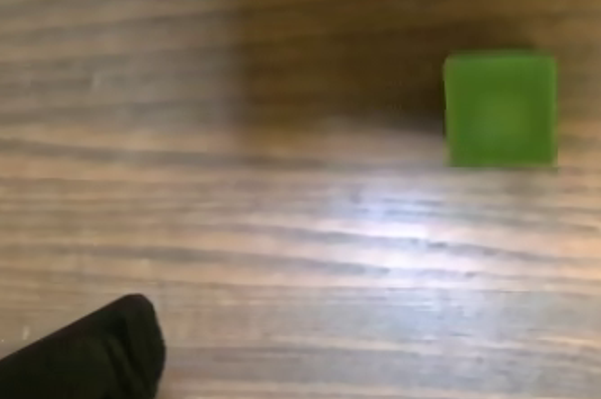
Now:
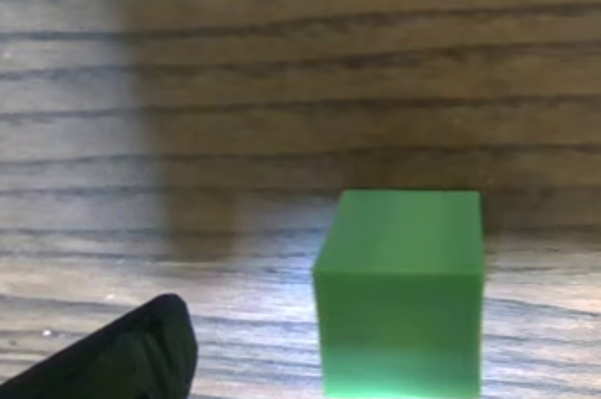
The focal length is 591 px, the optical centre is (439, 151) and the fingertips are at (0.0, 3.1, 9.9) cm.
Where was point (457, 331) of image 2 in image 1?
[536, 109]
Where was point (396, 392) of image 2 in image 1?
[499, 159]
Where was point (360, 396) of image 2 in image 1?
[474, 163]
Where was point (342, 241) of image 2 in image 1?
[457, 60]
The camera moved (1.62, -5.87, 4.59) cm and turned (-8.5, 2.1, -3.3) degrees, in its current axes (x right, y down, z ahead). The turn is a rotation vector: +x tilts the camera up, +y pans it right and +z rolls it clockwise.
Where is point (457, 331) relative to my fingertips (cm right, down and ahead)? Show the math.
Match in image 1: (536, 109)
Lens distortion: small
Corrected for the turn = (536, 109) rotated by (8.5, -2.1, 3.3) degrees = (521, 25)
Disparity in y = 25 − 331 = -306 px
Pixels from centre = 25 − 151 = -126 px
Depth = (focal length × move down − pixels from centre × move ahead) ÷ disparity = (591 × (-5.87) − (-126) × 4.59) ÷ (-306) = (-3469.17 − (-578.34)) ÷ (-306) = -2890.83 ÷ (-306) = 9.4 cm
Right of the camera = (x − centre x) × depth ÷ focal length = (457 − 439) × 9.4 ÷ 591 = 0.3 cm
Down from the camera = (y − centre y) × depth ÷ focal length = (331 − 151) × 9.4 ÷ 591 = 2.9 cm
From the fingertips = (right, down, depth) − fingertips = (0.3, 2.9, 9.4) − (0.0, 3.1, 9.9) = (0.3, -0.2, -0.5) cm
Between the fingers? yes
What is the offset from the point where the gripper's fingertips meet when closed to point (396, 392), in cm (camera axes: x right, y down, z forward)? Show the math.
Match in image 1: (499, 159)
Lens distortion: small
Corrected for the turn = (499, 159) rotated by (8.5, -2.1, 3.3) degrees = (480, 74)
Disparity in y = 74 − 392 = -318 px
Pixels from centre = 74 − 151 = -77 px
Depth = (focal length × move down − pixels from centre × move ahead) ÷ disparity = (591 × (-5.87) − (-77) × 4.59) ÷ (-318) = (-3469.17 − (-353.43)) ÷ (-318) = -3115.74 ÷ (-318) = 9.8 cm
Right of the camera = (x − centre x) × depth ÷ focal length = (396 − 439) × 9.8 ÷ 591 = -0.7 cm
Down from the camera = (y − centre y) × depth ÷ focal length = (392 − 151) × 9.8 ÷ 591 = 4.0 cm
From the fingertips = (right, down, depth) − fingertips = (-0.7, 4.0, 9.8) − (0.0, 3.1, 9.9) = (-0.7, 0.9, -0.1) cm
Between the fingers? yes
